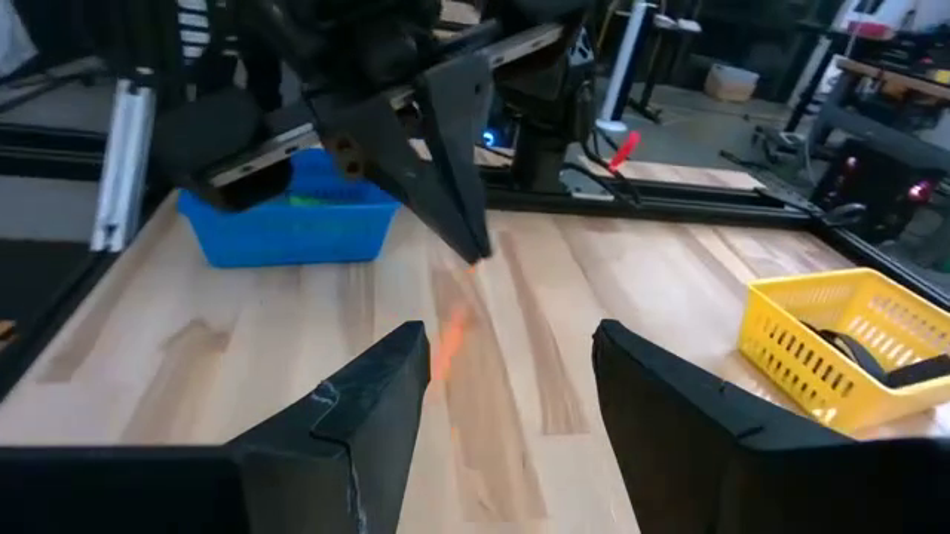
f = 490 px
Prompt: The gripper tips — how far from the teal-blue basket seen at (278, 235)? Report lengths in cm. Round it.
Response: 29 cm

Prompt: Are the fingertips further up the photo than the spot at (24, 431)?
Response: yes

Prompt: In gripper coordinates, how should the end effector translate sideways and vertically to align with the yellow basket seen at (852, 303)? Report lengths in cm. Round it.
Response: 31 cm right, 12 cm down

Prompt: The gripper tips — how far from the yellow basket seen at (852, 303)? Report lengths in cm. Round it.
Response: 44 cm

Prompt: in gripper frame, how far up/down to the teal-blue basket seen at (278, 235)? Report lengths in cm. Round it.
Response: 5 cm down

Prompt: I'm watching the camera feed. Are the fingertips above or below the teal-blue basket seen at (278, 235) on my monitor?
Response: below

